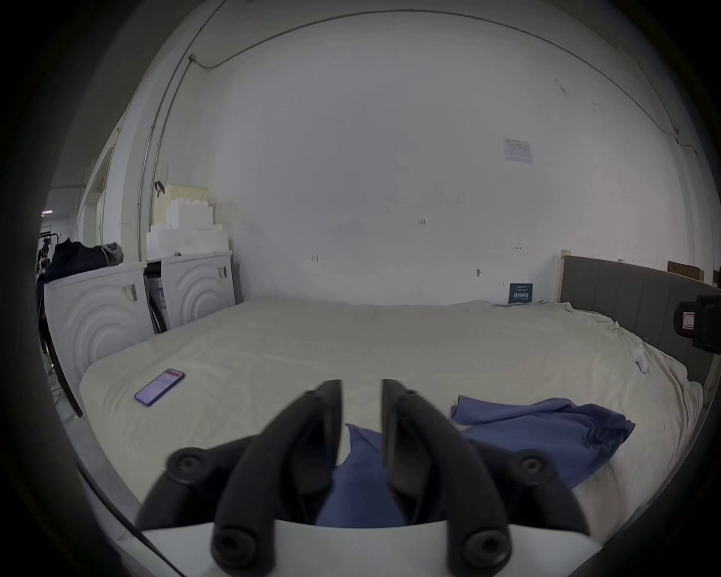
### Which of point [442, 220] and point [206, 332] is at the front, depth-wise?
point [206, 332]

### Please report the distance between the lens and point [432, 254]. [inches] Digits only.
45.3

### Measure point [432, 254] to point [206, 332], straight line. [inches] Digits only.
46.6

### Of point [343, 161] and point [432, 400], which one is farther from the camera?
point [343, 161]

